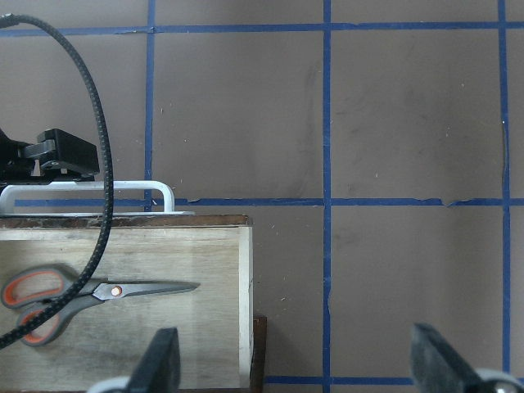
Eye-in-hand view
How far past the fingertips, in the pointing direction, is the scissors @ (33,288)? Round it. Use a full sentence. Counting only the direction the gripper points, the scissors @ (33,288) is ahead of the jaw tips by 0.22 m.
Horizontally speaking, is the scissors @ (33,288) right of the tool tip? no
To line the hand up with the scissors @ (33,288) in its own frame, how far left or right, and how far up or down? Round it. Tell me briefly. Move 0.25 m left and 0.06 m down.
